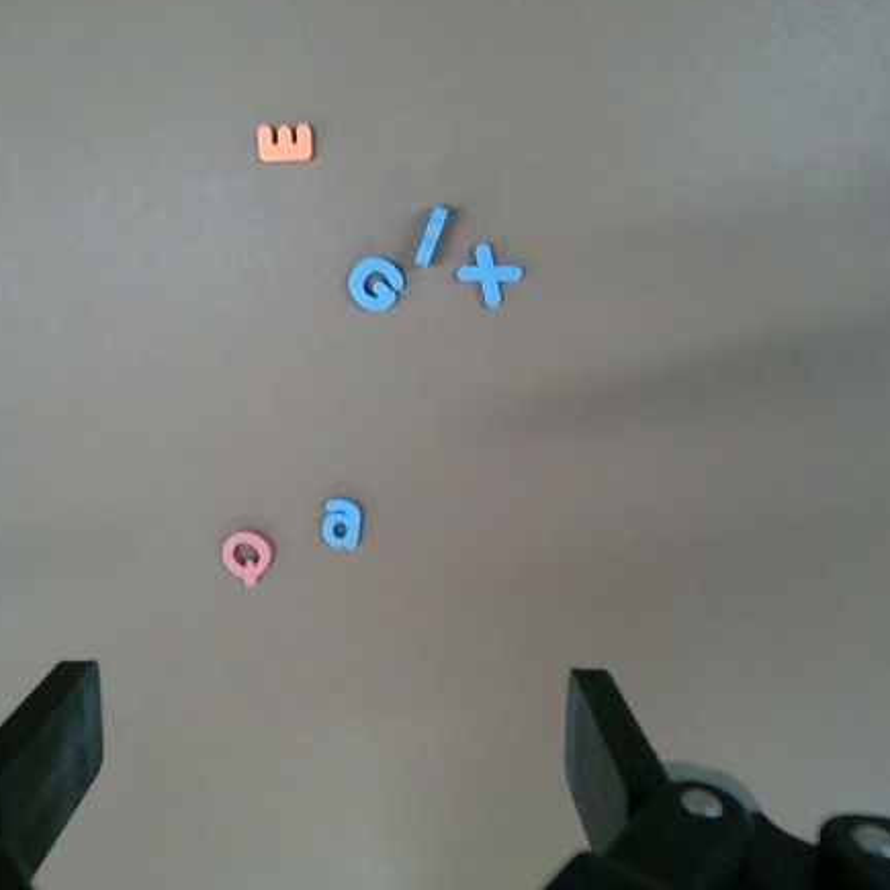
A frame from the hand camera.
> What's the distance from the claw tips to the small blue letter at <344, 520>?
approx. 35.8 centimeters
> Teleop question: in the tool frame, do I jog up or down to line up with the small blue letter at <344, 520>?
down
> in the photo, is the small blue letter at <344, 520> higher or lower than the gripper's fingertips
higher
